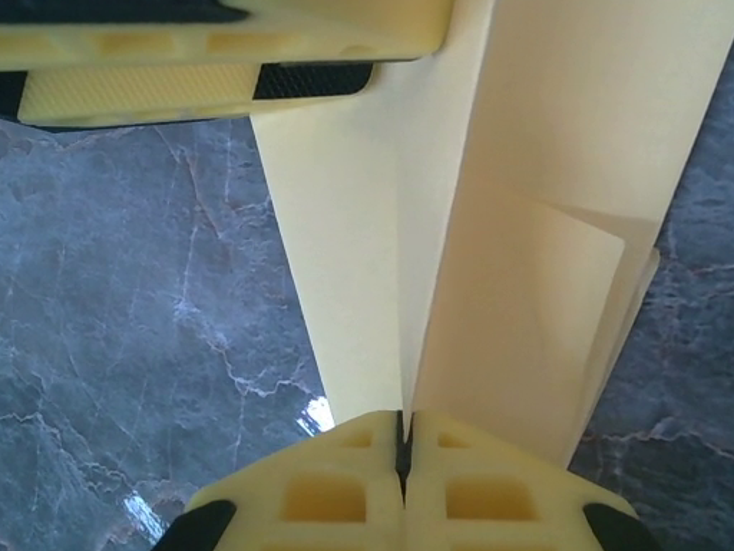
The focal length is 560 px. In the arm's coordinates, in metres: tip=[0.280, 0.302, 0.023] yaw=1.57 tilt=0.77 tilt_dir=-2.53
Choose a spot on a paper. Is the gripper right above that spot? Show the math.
Paper: pixel (562, 101)
Spot straight below the gripper: (430, 433)
Offset right in the image: about 0.026 m
Offset up in the image: about 0.055 m
Image right, in the arm's axes = (cos(yaw), sin(yaw)) = (cos(1.57), sin(1.57)) = (0.001, 1.000)
Image up, in the arm's axes = (-sin(yaw), cos(yaw)) = (-1.000, 0.001)
Move = offset right * image right + offset up * image up = 0.026 * (0.001, 1.000) + 0.055 * (-1.000, 0.001) = (-0.055, 0.026) m
Goal = tip + move = (0.280, 0.302) + (-0.055, 0.026) = (0.225, 0.328) m
Length of the move = sqrt((-0.055)^2 + 0.026^2) = 0.061 m
Lined up (within 0.02 m)? 0.061 >= 0.02, so no
